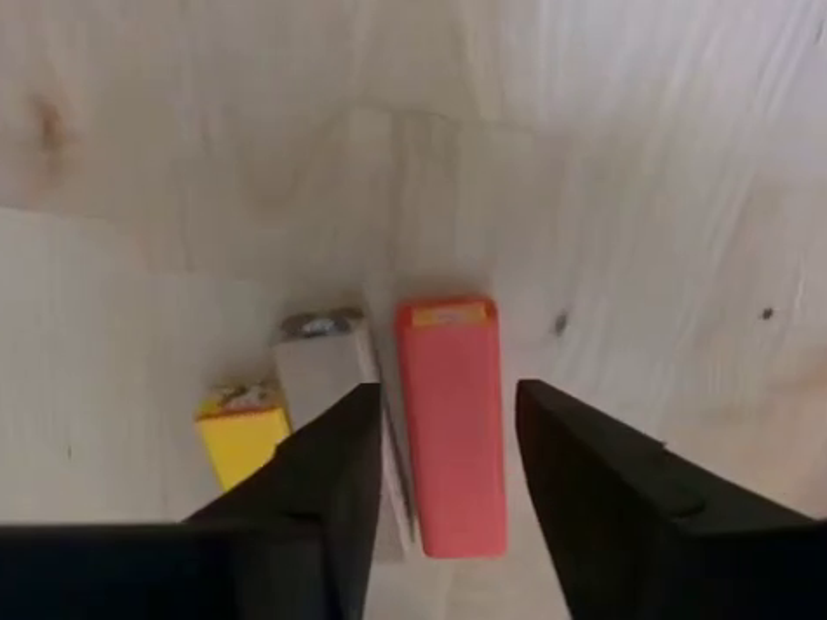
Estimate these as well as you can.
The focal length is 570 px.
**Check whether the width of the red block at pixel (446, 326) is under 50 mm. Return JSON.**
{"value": true}

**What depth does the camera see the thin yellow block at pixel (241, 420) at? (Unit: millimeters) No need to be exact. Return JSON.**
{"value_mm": 140}

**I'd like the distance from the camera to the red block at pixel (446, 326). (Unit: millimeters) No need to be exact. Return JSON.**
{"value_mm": 131}

